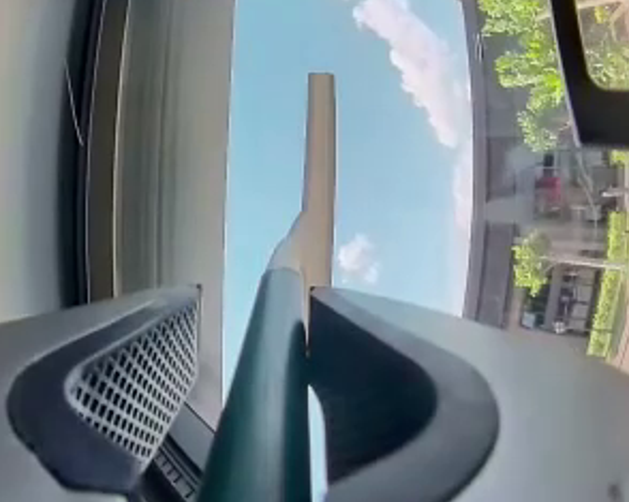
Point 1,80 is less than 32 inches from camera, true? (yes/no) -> yes
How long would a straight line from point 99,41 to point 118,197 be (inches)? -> roughly 11.6 inches
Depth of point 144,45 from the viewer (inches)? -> roughly 19.1 inches
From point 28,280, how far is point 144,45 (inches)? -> roughly 21.1 inches
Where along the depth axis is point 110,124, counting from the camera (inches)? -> roughly 18.9 inches
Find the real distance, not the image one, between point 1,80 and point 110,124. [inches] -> roughly 9.5 inches
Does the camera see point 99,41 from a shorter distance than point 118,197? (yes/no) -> yes
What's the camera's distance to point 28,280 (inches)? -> roughly 20.7 inches
